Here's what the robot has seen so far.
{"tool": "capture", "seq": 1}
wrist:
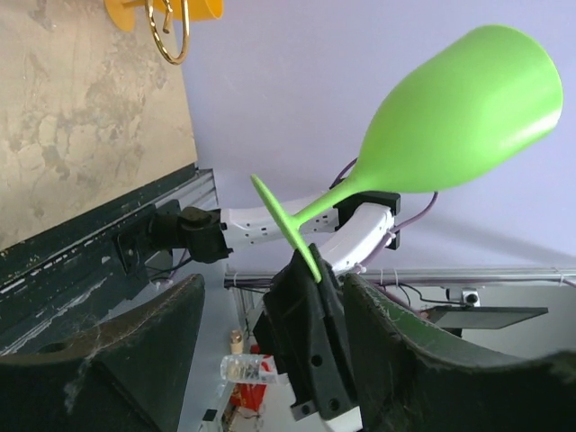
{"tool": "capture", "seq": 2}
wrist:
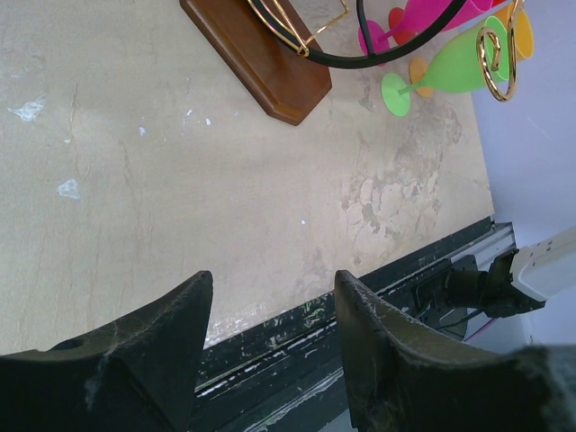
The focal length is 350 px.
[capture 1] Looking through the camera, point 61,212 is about 45 centimetres away.
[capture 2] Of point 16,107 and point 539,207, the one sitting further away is point 539,207.
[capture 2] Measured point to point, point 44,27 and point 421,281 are 57 centimetres apart.
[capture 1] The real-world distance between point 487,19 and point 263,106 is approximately 48 centimetres.
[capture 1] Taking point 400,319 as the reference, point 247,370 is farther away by 80 centimetres.
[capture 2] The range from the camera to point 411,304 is 55 centimetres.
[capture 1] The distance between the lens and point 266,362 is 89 centimetres.
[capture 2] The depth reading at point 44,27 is 30 centimetres.
